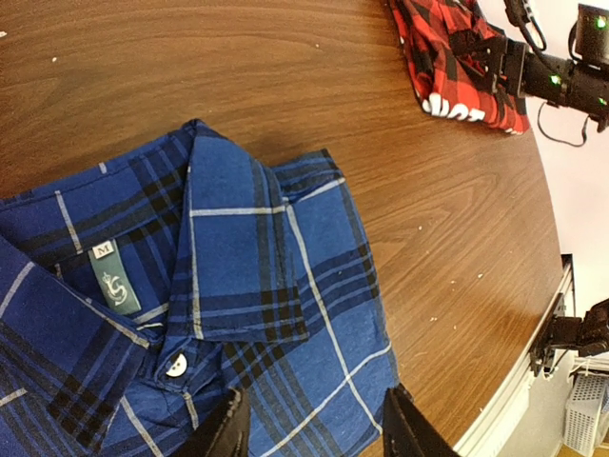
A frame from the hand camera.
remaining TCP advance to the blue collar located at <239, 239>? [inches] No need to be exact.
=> 3 in
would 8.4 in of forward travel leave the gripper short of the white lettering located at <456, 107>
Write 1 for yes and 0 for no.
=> 1
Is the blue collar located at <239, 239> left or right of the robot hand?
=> left
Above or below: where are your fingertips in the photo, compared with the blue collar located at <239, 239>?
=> below
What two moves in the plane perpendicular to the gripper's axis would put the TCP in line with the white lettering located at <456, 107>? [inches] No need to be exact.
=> right: 6 in and up: 4 in
